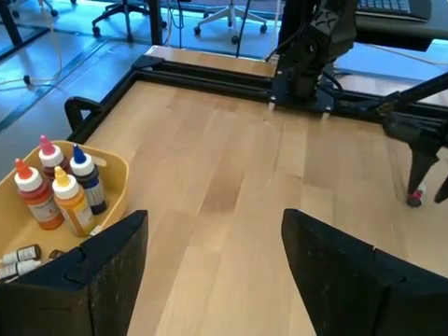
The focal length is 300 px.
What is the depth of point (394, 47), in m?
0.79
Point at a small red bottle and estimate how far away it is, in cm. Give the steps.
Location: (35, 192)
Edge pixels: (24, 201), (49, 185)
Size in pixels = √((49 - 24)² + (201 - 185)²) = 30 px
Physical size ≈ 3.4 cm
Depth = focal length × physical size / size in pixels = 300 × 3.4 / 30 = 34.0 cm
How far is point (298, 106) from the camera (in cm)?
59.3
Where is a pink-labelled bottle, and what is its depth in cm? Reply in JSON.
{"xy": [52, 158], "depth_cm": 38.4}
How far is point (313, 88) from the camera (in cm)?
58.3
